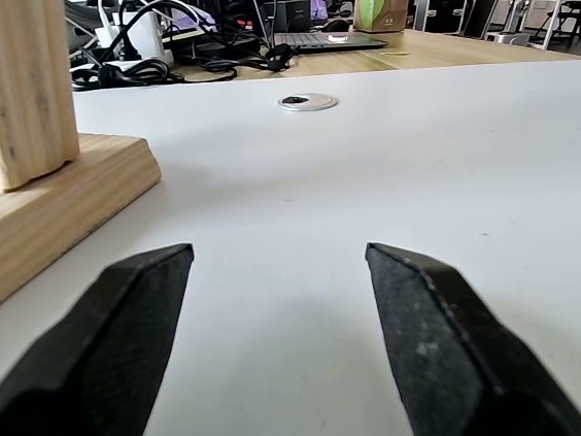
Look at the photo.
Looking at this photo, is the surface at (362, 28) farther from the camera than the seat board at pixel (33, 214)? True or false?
True
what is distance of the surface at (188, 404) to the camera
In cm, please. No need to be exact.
8 cm
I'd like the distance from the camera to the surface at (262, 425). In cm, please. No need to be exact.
8 cm
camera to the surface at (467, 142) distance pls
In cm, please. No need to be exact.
22 cm
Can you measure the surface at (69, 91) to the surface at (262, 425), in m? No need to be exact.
0.17 m
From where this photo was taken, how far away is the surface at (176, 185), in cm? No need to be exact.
18 cm
